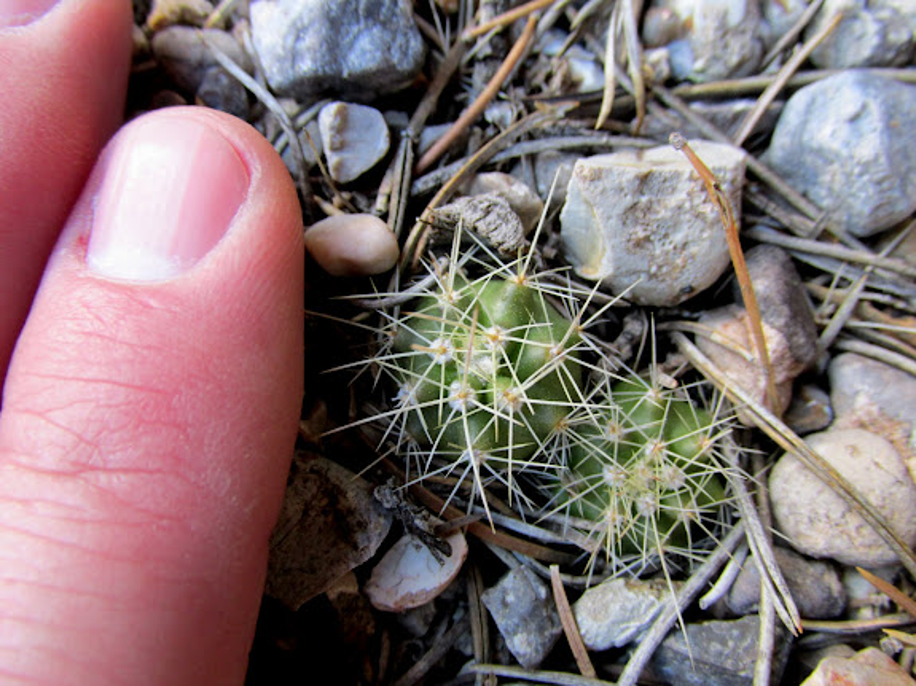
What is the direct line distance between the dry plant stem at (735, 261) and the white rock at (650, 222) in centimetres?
around 0.7 cm
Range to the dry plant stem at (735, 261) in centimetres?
around 5.8 cm
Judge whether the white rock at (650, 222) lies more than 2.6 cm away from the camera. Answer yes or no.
yes
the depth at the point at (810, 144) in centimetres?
around 6.7 cm
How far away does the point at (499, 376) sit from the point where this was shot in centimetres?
around 5.7 cm
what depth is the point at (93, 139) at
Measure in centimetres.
around 5.6 cm
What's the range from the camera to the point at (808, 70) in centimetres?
around 7.0 cm
